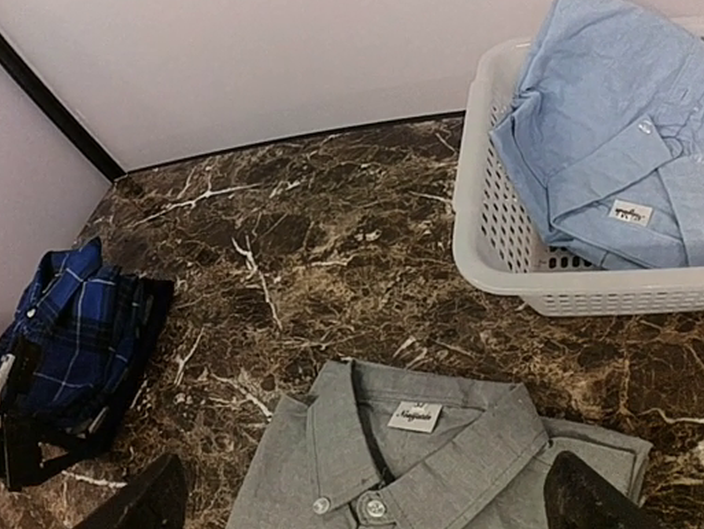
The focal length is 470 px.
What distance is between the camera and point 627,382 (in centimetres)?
27.6

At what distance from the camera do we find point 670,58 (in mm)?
304

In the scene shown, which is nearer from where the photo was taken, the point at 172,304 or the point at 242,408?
the point at 242,408

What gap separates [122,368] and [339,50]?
0.44 metres

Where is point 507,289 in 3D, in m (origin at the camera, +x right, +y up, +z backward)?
(0.083, -0.014, -0.243)

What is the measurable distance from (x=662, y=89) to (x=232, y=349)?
470 mm

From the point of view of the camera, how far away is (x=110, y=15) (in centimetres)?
55.9

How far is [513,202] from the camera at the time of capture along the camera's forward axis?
13.52 inches

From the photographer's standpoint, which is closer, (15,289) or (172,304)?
(172,304)

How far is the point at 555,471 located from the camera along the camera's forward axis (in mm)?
91

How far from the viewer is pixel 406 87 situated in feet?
1.77

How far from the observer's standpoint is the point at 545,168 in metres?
0.36

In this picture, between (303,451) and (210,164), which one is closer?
(303,451)

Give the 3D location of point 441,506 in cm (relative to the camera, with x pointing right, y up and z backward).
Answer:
(5.1, -14.2, -24.8)

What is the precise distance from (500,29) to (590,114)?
146mm

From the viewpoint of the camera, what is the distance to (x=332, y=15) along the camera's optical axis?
0.48 metres

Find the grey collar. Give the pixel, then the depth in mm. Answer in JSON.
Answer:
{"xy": [412, 456], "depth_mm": 281}

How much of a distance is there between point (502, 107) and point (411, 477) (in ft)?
0.95
